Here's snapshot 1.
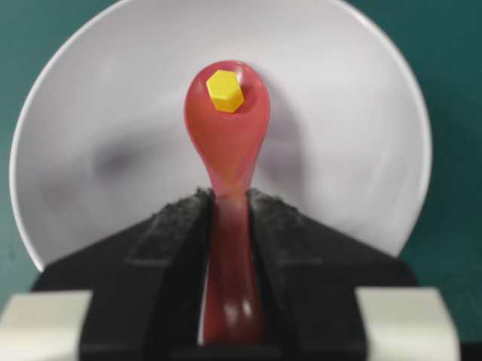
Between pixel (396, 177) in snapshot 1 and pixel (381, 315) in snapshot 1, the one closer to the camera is pixel (381, 315) in snapshot 1.
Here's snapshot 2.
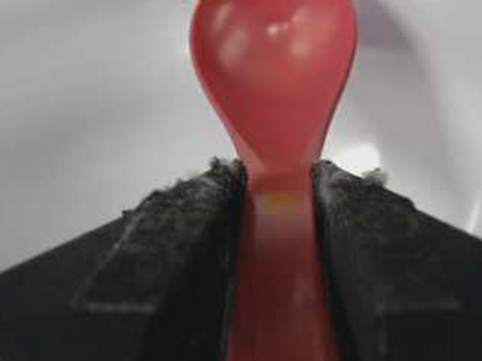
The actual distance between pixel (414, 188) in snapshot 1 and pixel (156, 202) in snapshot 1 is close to 0.119 meters.
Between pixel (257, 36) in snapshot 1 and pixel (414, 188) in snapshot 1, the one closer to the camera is pixel (414, 188) in snapshot 1.
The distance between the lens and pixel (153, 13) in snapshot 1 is 0.197 meters.
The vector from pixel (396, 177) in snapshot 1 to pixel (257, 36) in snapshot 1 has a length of 0.084 meters.
